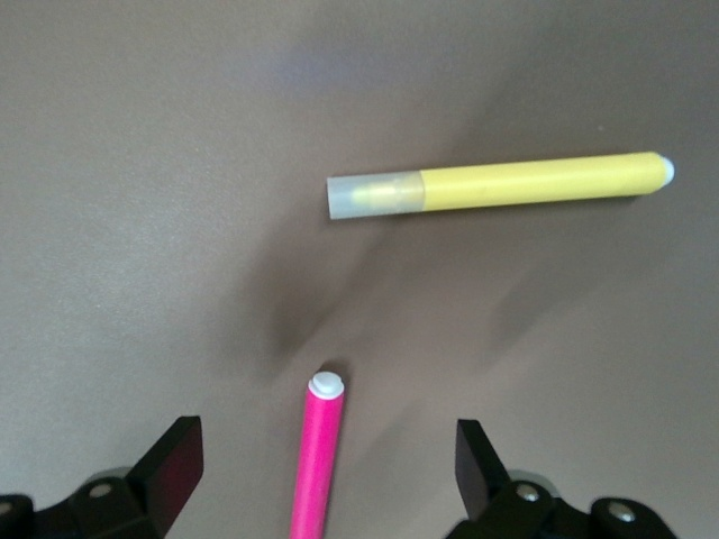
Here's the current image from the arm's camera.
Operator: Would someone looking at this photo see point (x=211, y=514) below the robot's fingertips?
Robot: Yes.
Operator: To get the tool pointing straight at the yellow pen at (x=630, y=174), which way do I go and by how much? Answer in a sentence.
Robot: In the wrist camera view, aligning the jaws with the yellow pen takes a move of 4.5 inches to the right and 3.8 inches up.
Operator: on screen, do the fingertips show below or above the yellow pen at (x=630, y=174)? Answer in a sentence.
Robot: In the photo, the fingertips are below the yellow pen at (x=630, y=174).
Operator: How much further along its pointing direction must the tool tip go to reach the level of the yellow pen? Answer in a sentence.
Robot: To be level with the yellow pen, the gripper must still advance 0.4 inches.
